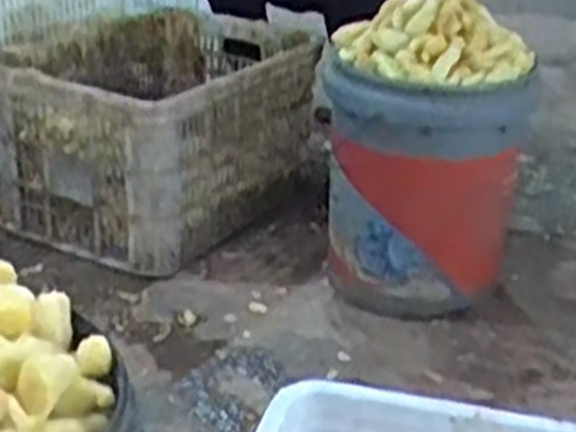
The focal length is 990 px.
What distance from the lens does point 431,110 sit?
123.7 centimetres

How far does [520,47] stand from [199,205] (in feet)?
1.733

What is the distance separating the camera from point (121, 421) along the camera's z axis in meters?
0.650

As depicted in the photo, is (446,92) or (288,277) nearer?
(446,92)

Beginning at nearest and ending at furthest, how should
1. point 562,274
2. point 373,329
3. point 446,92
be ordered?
point 446,92 < point 373,329 < point 562,274

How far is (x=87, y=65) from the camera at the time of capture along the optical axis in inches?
65.17

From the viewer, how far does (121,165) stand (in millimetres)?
1422

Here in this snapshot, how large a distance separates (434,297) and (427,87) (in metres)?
0.317

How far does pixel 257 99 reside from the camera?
5.132ft

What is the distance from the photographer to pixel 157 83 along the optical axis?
6.003 ft

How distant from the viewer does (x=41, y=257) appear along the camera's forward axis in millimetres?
1554

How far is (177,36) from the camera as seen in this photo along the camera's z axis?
5.948 feet

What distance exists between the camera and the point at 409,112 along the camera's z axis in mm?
1238

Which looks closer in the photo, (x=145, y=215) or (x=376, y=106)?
(x=376, y=106)

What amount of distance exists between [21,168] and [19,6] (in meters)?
0.301

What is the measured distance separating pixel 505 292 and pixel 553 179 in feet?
1.407

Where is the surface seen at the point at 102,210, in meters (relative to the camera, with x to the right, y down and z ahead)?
(-0.272, -0.007, 1.471)

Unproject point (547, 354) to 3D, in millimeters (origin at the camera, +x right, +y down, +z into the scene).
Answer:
(354, 189, 1336)

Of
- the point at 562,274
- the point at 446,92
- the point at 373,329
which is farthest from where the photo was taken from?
the point at 562,274

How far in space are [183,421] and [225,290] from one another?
0.309 meters

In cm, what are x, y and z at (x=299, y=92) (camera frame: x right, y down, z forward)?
(2.0, -20.9, 167.4)

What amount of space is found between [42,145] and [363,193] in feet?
1.606

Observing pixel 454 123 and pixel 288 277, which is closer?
pixel 454 123
